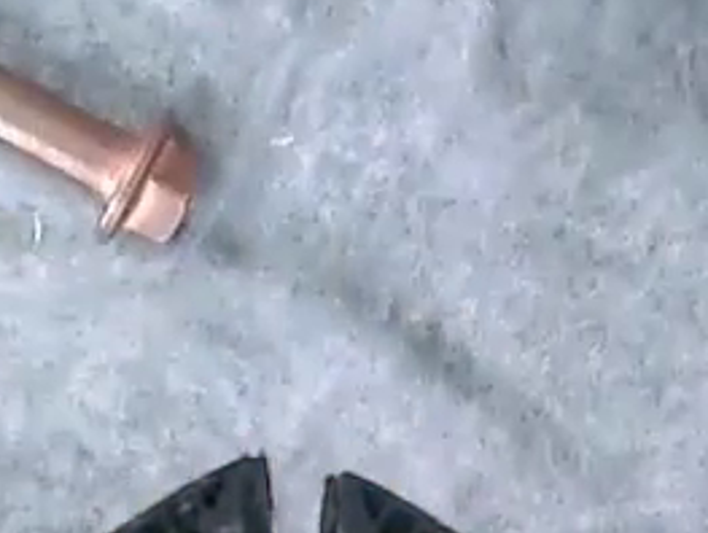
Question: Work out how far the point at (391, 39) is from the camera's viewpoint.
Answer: 16.9 centimetres, roughly.

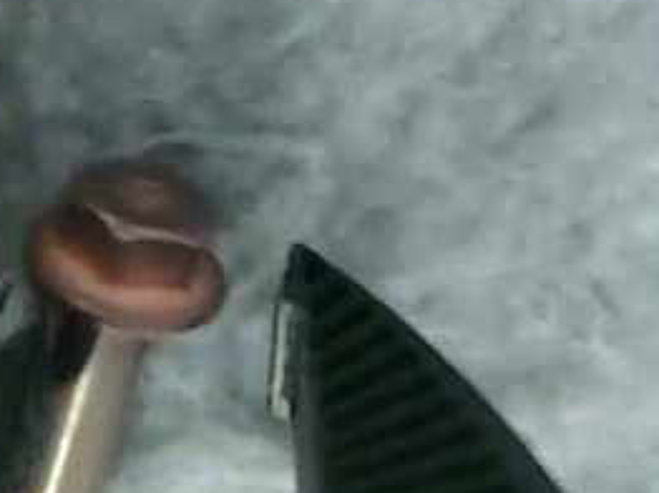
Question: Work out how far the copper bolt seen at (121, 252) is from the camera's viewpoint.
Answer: 11.2 centimetres, roughly.

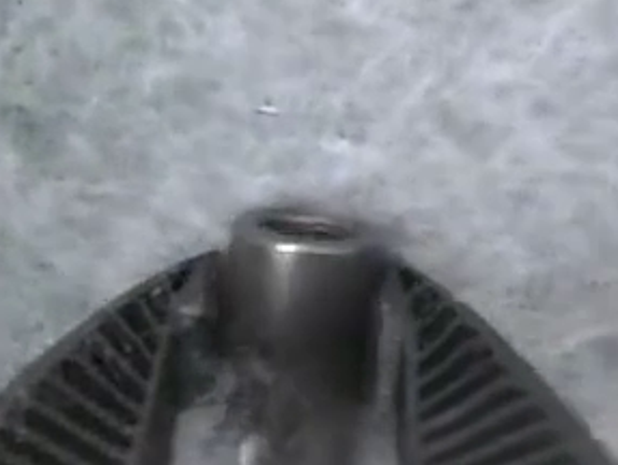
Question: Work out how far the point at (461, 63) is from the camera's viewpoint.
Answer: 12.3 centimetres, roughly.

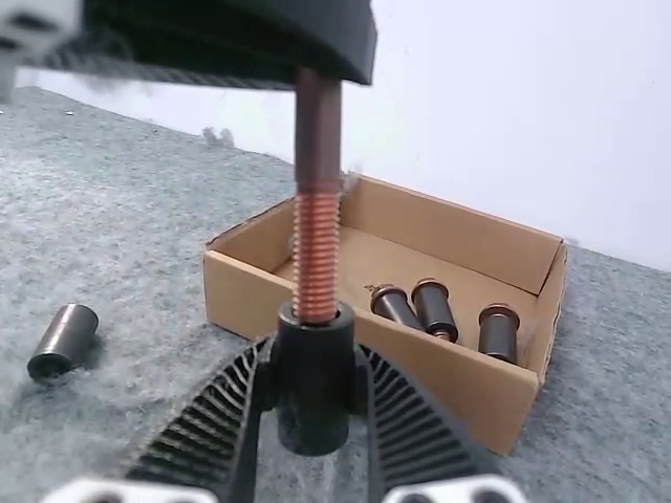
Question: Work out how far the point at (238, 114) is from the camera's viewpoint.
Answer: 52.3 centimetres, roughly.

